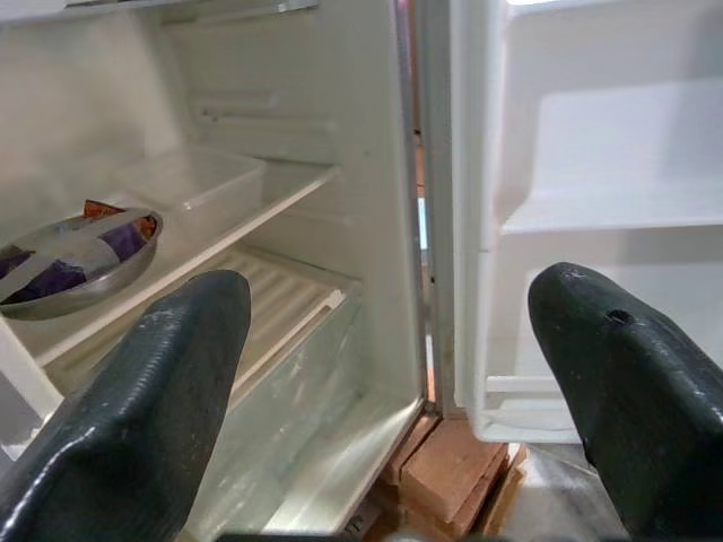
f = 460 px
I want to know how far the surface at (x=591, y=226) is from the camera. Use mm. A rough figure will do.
It's about 425 millimeters away.

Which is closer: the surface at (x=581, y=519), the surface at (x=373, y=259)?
That would be the surface at (x=373, y=259).

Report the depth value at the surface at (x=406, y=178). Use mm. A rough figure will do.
512 millimeters or so.

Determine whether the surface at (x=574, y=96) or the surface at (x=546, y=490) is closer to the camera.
That's the surface at (x=574, y=96).

